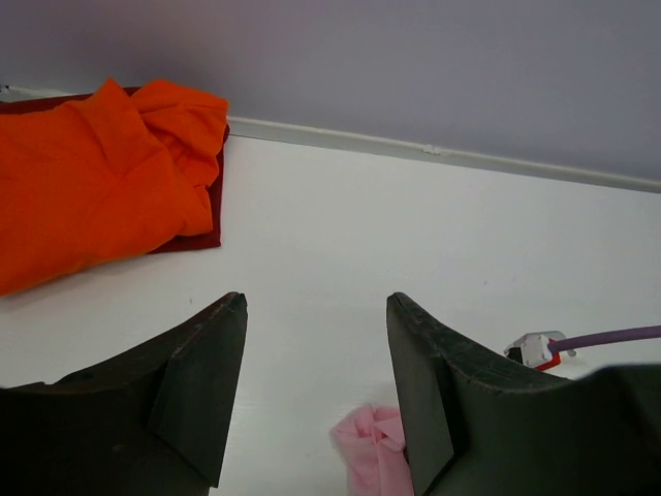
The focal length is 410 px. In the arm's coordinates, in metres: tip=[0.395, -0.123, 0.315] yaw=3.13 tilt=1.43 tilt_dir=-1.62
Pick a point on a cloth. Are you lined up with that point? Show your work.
Cloth: pixel (106, 175)
Spot straight below the gripper: (265, 419)
Error right in the picture ≈ -0.194 m
Error up in the picture ≈ 0.234 m
Picture right, in the arm's axes = (cos(yaw), sin(yaw)) = (cos(3.13), sin(3.13)) = (-1.000, 0.012)
Picture up, in the arm's axes = (-sin(yaw), cos(yaw)) = (-0.012, -1.000)
Move = error right * picture right + error up * picture up = -0.194 * (-1.000, 0.012) + 0.234 * (-0.012, -1.000) = (0.191, -0.236) m
Target = tip + move = (0.395, -0.123) + (0.191, -0.236) = (0.586, -0.359) m
Length of the move = sqrt(0.191^2 + (-0.236)^2) = 0.304 m
Lined up (within 0.02 m)? 0.304 >= 0.02, so no
